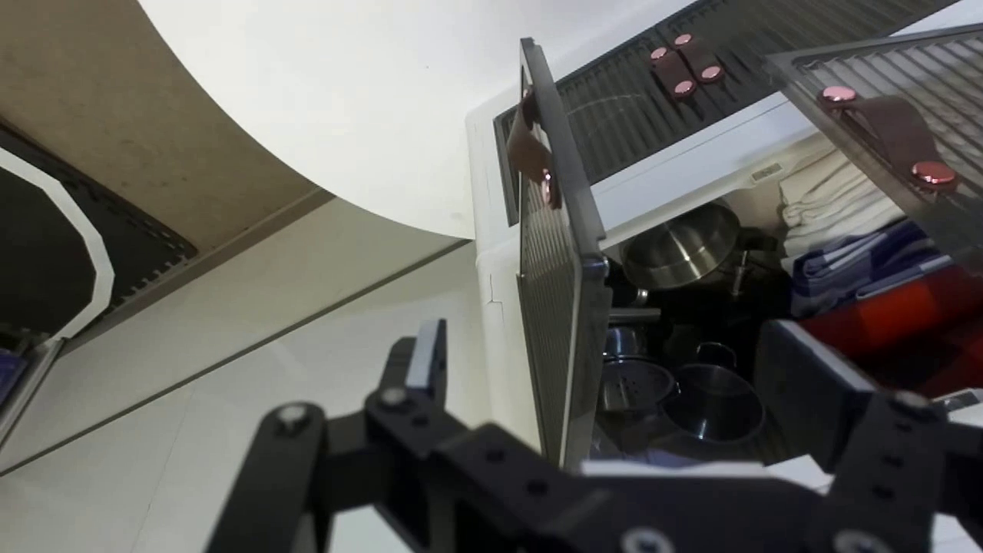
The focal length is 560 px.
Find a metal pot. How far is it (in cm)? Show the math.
Position in the image: (673, 254)
Opposite edges: (627, 276), (739, 224)
Span in pixels = sqrt((739 - 627)^2 + (276 - 224)^2) = 123 px
Physical span: about 9.8 cm
Distance = focal length * physical span / span in pixels = 560 * 9.8 / 123 = 44.6 cm
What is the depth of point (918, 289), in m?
0.35
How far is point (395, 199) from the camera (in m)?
0.80
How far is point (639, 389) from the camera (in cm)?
51.5
